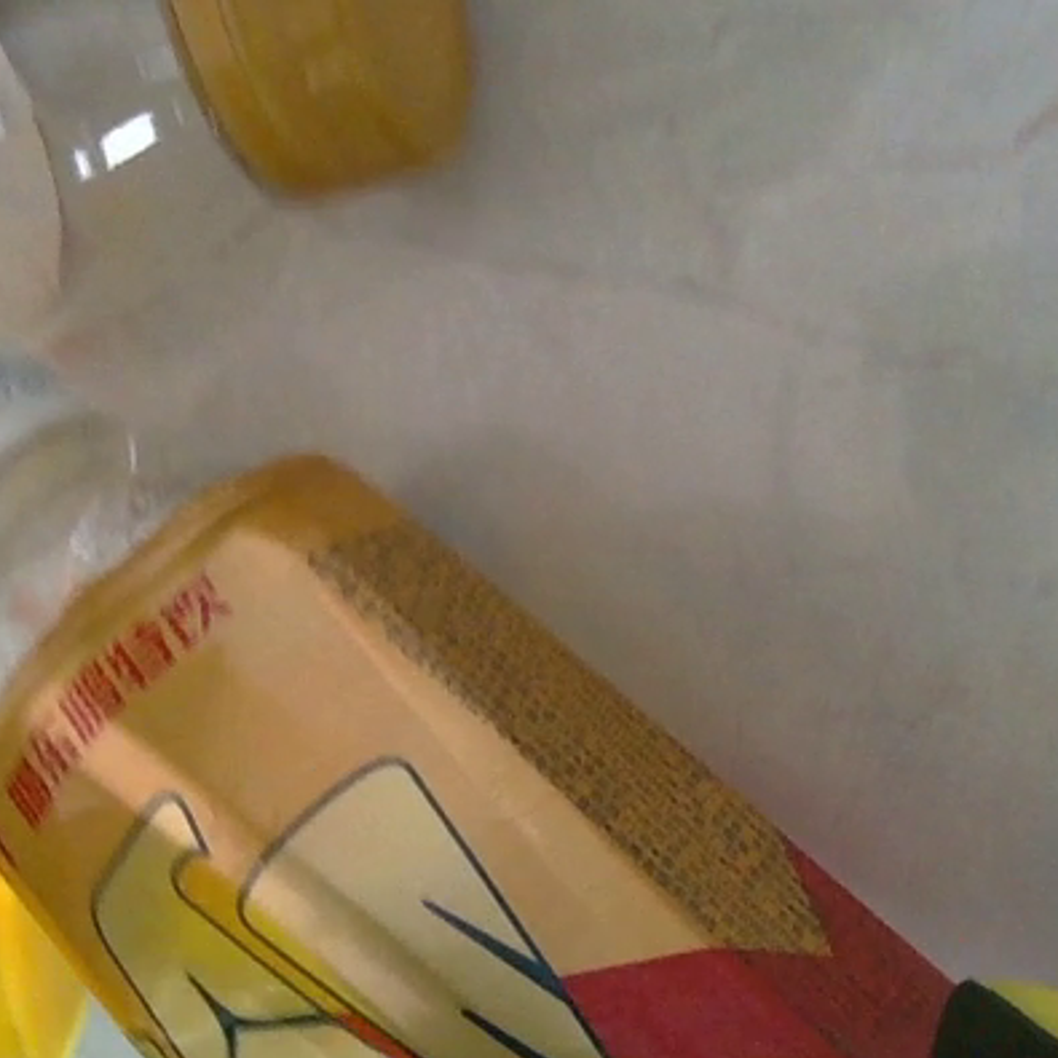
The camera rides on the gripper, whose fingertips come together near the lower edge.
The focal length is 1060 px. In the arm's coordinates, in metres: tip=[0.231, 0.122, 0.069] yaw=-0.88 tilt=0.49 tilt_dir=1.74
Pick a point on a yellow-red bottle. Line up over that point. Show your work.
Yellow-red bottle: pixel (395, 807)
Spot straight below the gripper: (459, 1030)
Offset right in the picture ~ -0.008 m
Offset up in the picture ~ 0.018 m
Picture right, in the arm's axes = (cos(yaw), sin(yaw)) = (cos(-0.88), sin(-0.88)) = (0.637, -0.771)
Picture up, in the arm's axes = (-sin(yaw), cos(yaw)) = (0.771, 0.637)
Move = offset right * picture right + offset up * picture up = -0.008 * (0.637, -0.771) + 0.018 * (0.771, 0.637) = (0.009, 0.018) m
New position = tip + move = (0.231, 0.122) + (0.009, 0.018) = (0.240, 0.140) m
Distance to move = sqrt(0.009**2 + 0.018**2) = 0.02012 m
Lined up before the move (within 0.02 m)? 0.02012 >= 0.02, so no
